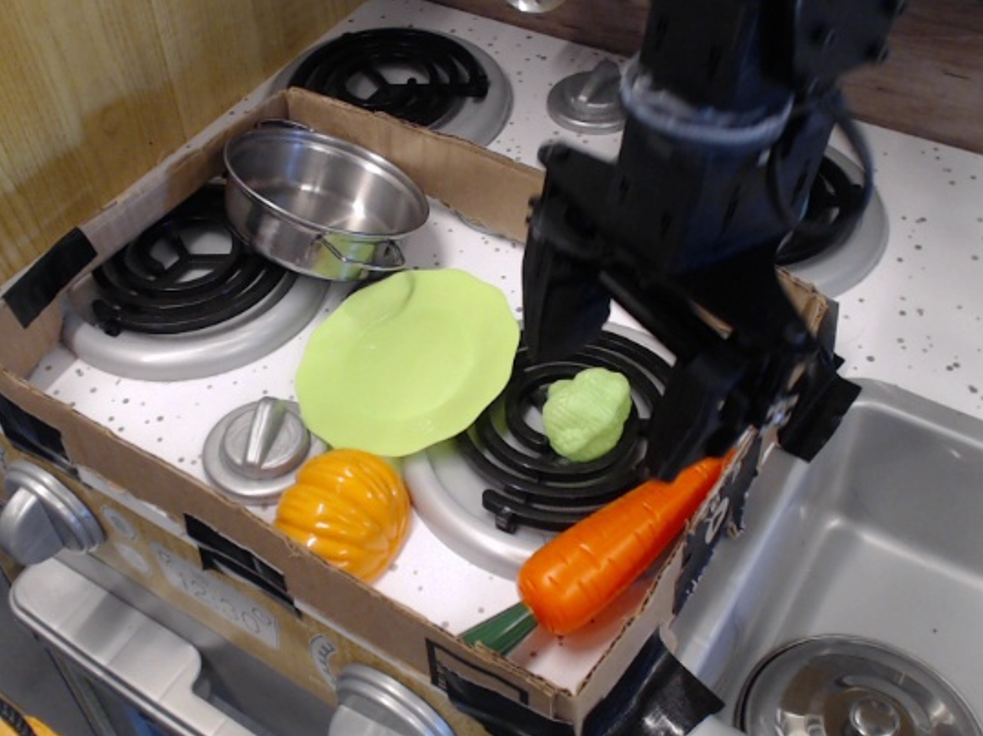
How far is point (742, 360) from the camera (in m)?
0.28
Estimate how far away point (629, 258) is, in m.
0.29
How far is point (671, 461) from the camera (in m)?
0.30
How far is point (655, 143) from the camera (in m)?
0.27
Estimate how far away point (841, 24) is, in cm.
23.9
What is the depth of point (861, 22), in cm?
24.4
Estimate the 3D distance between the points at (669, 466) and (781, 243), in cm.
6.6
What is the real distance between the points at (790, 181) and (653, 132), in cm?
4.9
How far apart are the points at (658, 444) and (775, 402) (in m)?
0.04
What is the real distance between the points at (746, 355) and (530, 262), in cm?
7.5
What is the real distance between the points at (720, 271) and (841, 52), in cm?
6.1
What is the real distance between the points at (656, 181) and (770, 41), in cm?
4.4
